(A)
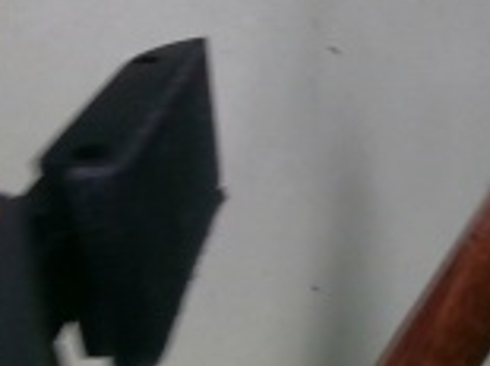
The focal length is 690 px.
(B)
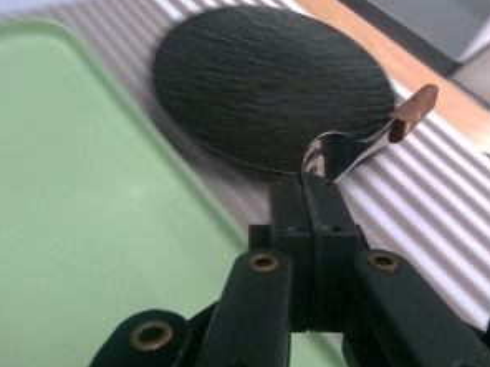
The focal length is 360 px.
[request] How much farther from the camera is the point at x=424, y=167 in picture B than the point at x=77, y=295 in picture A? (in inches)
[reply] 8.1 in.
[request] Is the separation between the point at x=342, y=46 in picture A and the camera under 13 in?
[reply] Yes.
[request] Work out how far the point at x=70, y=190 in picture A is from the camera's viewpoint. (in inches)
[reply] Approx. 3.0 in.
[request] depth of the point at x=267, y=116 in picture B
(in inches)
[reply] Approx. 11.2 in.
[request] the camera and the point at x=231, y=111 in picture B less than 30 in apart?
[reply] Yes.
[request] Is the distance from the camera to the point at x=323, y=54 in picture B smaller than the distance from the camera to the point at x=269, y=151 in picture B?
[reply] No.
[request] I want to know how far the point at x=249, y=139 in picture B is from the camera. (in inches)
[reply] Approx. 10.4 in.
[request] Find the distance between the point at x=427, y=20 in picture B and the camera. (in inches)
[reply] Approx. 56.1 in.
